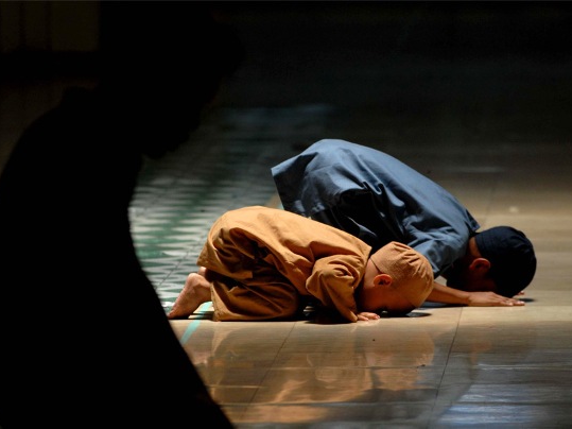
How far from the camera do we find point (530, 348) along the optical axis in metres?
10.4

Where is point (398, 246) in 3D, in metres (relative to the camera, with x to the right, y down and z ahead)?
(0.48, 0.14, 11.25)

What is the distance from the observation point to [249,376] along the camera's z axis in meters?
9.79

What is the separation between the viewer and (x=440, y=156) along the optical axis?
1993 cm

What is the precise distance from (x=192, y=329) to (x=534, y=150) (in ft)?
31.2

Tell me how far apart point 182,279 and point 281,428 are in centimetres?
447

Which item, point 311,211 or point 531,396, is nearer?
point 531,396

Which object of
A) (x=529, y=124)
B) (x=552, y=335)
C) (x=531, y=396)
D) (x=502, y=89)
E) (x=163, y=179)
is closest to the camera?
(x=531, y=396)

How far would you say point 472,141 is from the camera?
21.2m

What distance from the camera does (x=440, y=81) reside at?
2890cm

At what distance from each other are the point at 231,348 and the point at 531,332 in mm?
1281

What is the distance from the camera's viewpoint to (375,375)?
9771mm

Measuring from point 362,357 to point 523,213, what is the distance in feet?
18.6

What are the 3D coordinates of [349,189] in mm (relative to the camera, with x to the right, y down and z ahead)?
(279, -109, 11586)

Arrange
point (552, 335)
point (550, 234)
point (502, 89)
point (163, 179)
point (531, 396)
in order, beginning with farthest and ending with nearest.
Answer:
point (502, 89) > point (163, 179) > point (550, 234) > point (552, 335) > point (531, 396)

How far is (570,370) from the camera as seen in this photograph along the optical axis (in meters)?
9.86

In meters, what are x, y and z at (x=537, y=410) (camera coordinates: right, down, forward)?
(0.85, 0.66, 8.89)

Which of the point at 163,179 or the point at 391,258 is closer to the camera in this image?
the point at 391,258

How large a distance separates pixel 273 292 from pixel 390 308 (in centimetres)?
52

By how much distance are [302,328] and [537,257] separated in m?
2.87

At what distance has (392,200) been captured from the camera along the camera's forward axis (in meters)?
11.6

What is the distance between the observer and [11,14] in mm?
33309

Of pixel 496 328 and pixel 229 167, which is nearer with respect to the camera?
pixel 496 328
